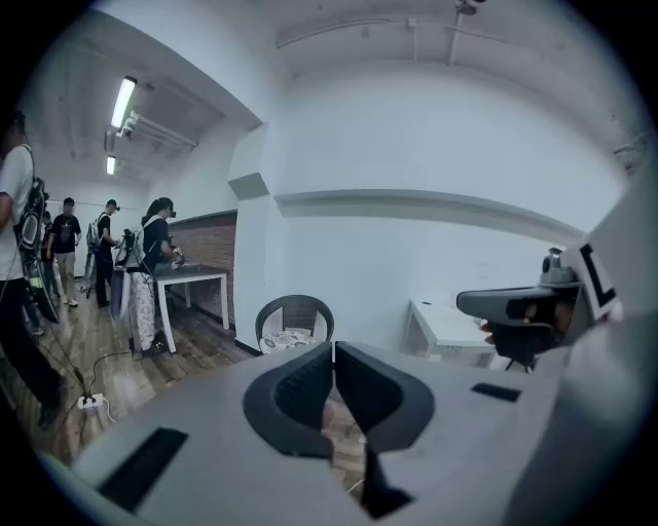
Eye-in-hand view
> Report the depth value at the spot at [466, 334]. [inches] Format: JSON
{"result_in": 19.2}
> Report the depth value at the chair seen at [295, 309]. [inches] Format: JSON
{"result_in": 47.6}
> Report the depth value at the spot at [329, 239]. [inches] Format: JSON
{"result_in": 48.0}
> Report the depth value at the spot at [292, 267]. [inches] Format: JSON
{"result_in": 52.4}
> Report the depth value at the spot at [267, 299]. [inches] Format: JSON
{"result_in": 49.8}
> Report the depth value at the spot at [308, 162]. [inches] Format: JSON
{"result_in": 42.9}
